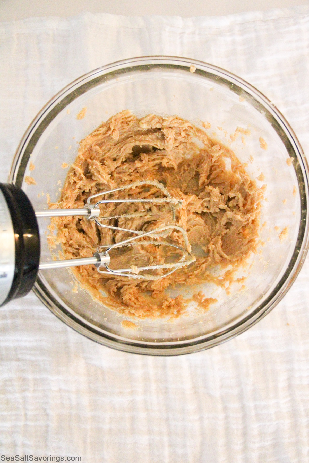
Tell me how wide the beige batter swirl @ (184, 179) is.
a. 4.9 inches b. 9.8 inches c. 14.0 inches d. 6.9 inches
d
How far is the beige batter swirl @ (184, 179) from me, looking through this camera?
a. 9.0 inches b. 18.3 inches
b
